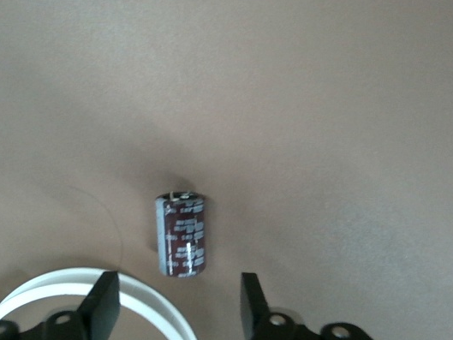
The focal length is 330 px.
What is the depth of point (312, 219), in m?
0.216
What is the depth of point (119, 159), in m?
0.215
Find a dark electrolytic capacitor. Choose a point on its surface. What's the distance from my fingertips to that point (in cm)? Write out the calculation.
Where the fingertips would meet: pixel (178, 299), depth ≈ 16.4 cm
Dark electrolytic capacitor: pixel (181, 209), depth ≈ 19.0 cm
Ahead = object depth - fingertip depth = 19.0 - 16.4 = 2.6 cm
Right of the fingertips ≈ 0.0 cm
Down from the fingertips ≈ -4.2 cm
Straight-line distance = √(ahead² + right² + down²) = √(2.6² + 0.0² + (-4.2)²) = 4.9 cm
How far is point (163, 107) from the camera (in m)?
0.208
